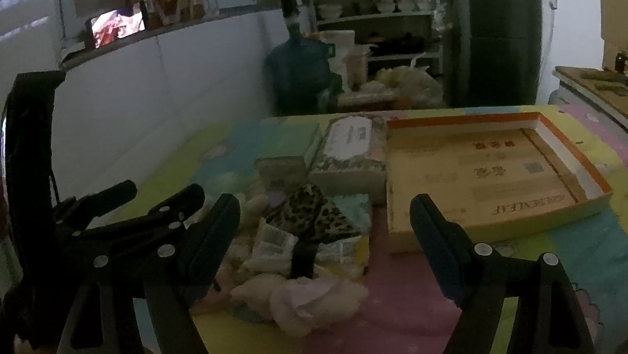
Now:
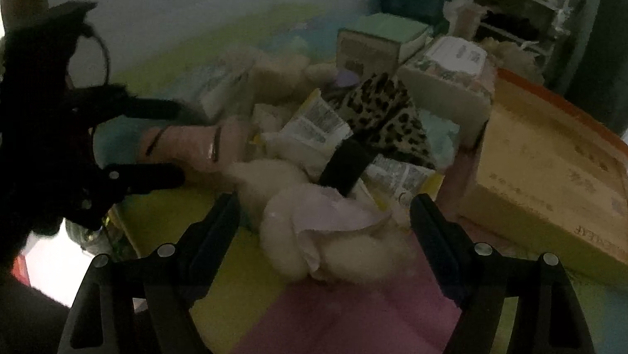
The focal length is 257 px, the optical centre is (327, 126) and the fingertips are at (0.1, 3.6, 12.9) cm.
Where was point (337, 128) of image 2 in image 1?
[286, 239]
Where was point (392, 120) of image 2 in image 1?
[318, 217]
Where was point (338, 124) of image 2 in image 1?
[286, 237]
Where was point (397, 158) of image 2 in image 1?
[332, 240]
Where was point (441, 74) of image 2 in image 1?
[339, 166]
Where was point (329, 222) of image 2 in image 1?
[307, 297]
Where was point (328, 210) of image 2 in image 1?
[304, 291]
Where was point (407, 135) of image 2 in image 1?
[332, 222]
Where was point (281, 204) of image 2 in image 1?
[277, 299]
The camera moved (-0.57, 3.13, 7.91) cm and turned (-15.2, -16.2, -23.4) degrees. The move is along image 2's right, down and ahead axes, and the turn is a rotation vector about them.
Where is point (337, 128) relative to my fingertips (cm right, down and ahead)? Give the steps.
In image 1: (286, 239)
Lens distortion: too large to triangulate
Depth ≈ 15.4 cm
Right of the camera = (x − centre x) × depth / focal length = (337 − 327) × 15.4 / 257 = 0.6 cm
Down from the camera = (y − centre y) × depth / focal length = (128 − 126) × 15.4 / 257 = 0.1 cm
Offset = (right, down, depth) − fingertips = (0.6, 0.1, 15.4) − (0.1, 3.6, 12.9) = (0.5, -3.5, 2.5) cm
Would the fingertips close on that exact spot? no
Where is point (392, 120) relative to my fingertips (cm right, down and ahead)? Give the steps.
In image 1: (318, 217)
Lens distortion: too large to triangulate
Depth ≈ 16.7 cm
Right of the camera ≈ 4.4 cm
Down from the camera ≈ -0.4 cm
Offset = (right, down, depth) − fingertips = (4.4, -0.4, 16.7) − (0.1, 3.6, 12.9) = (4.3, -4.0, 3.8) cm
Would the fingertips close on that exact spot? no
